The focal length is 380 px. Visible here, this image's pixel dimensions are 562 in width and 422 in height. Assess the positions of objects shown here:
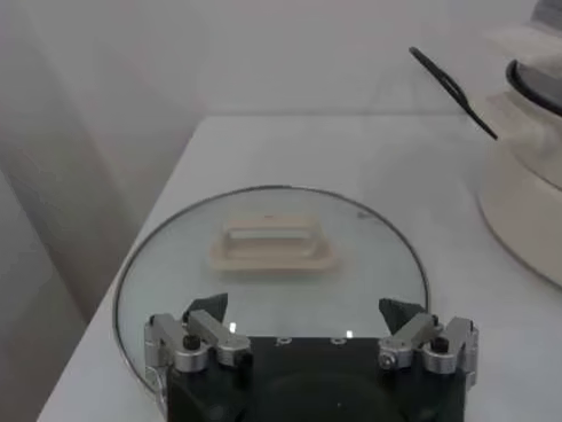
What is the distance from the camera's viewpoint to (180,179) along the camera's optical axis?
0.487 meters

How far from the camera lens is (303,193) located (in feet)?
1.484

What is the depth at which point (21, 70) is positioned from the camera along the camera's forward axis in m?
0.591

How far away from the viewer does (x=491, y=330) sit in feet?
1.011

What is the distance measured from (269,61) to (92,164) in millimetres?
375

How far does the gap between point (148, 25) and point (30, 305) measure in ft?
1.560

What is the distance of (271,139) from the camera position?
1.874 feet

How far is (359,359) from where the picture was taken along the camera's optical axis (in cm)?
14.6

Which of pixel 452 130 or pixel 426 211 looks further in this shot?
pixel 452 130

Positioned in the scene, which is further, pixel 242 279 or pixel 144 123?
pixel 144 123

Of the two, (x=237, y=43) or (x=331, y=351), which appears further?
(x=237, y=43)

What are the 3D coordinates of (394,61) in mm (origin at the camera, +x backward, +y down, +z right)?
(-581, -231, 176)

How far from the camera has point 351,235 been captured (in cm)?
39.6

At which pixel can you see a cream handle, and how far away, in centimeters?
(274, 249), 33.0 centimeters

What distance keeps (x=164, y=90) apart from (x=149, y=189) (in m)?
0.201

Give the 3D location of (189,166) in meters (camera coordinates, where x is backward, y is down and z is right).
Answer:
(-0.512, -0.060, -0.124)

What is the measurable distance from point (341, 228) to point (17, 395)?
22.52 inches

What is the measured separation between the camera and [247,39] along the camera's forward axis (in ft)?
1.857
